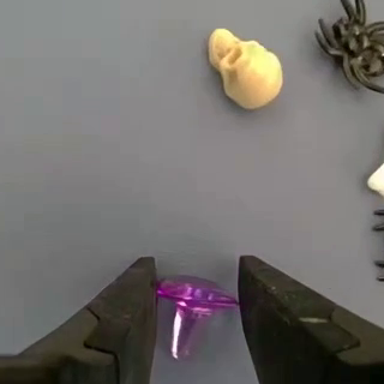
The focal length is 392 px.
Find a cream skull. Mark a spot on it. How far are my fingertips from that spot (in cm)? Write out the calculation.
Where the fingertips would meet: pixel (195, 281), depth: about 10.9 cm
Cream skull: pixel (246, 69), depth: about 10.3 cm
Ahead = object depth - fingertip depth = 10.3 - 10.9 = -0.6 cm
Right of the fingertips: about 1.3 cm
Down from the fingertips: about -5.7 cm
Straight-line distance = sqrt(ahead^2 + right^2 + down^2) = sqrt((-0.6)^2 + 1.3^2 + (-5.7)^2) = 5.9 cm
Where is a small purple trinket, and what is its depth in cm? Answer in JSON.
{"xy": [187, 305], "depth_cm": 10.8}
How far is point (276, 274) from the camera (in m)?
0.09
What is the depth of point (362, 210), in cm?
11.9
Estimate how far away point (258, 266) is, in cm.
9.8
